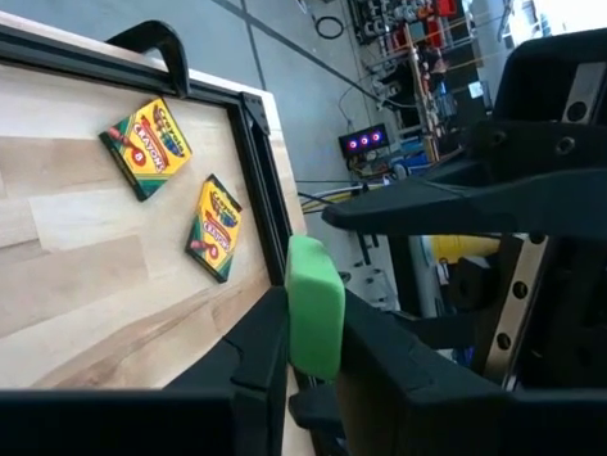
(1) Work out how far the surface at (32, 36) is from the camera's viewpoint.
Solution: I'd say 29 centimetres.
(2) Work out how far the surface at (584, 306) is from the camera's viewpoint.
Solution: I'd say 14 centimetres.
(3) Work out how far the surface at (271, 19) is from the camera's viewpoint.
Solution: I'd say 318 centimetres.
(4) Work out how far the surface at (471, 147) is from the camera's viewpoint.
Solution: I'd say 15 centimetres.
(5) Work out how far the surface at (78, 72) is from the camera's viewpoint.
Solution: I'd say 34 centimetres.
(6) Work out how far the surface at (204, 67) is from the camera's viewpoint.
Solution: I'd say 217 centimetres.
